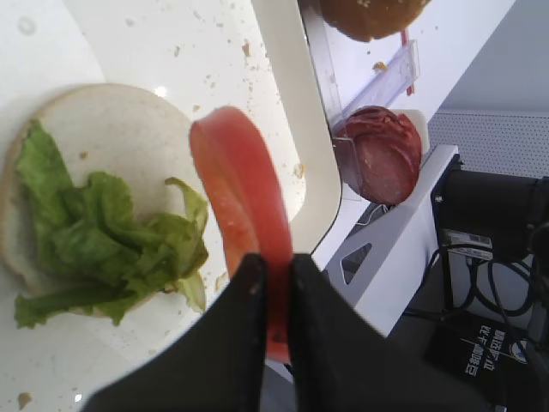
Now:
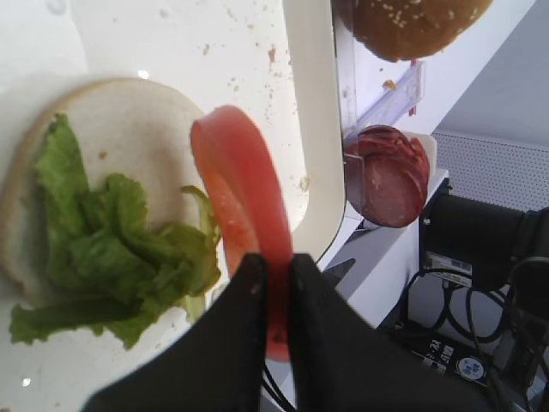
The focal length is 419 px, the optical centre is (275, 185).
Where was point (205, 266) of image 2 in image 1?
[189, 248]
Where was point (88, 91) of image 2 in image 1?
[62, 99]
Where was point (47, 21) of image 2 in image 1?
[19, 41]
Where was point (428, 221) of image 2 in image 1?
[440, 199]
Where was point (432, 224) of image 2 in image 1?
[445, 201]
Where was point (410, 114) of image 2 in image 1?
[408, 94]
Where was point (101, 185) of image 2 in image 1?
[84, 182]
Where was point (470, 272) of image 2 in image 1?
[490, 245]
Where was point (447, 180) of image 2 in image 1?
[457, 156]
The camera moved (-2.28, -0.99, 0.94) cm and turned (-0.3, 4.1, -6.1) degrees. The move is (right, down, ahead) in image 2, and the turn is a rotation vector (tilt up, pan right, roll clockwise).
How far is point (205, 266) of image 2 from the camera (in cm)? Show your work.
Match in image 1: (189, 248)
Lens distortion: small
Corrected for the turn = (189, 248) rotated by (0.3, -4.1, 6.1) degrees = (151, 236)
Disparity in x = 151 - 205 = -54 px
Pixels from centre = 151 - 275 = -124 px
Depth = (focal length × move right - pixels from centre × move ahead) / disparity = (419 × (-2.28) - (-124) × 0.94) / (-54) = (-955.32 - (-116.56)) / (-54) = -838.76 / (-54) = 15.5 cm
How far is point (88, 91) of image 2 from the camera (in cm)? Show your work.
Match in image 1: (62, 99)
Lens distortion: small
Corrected for the turn = (62, 99) rotated by (0.3, -4.1, 6.1) degrees = (34, 69)
Disparity in x = 34 - 88 = -54 px
Pixels from centre = 34 - 275 = -241 px
Depth = (focal length × move right - pixels from centre × move ahead) / disparity = (419 × (-2.28) - (-241) × 0.94) / (-54) = (-955.32 - (-226.54)) / (-54) = -728.78 / (-54) = 13.5 cm
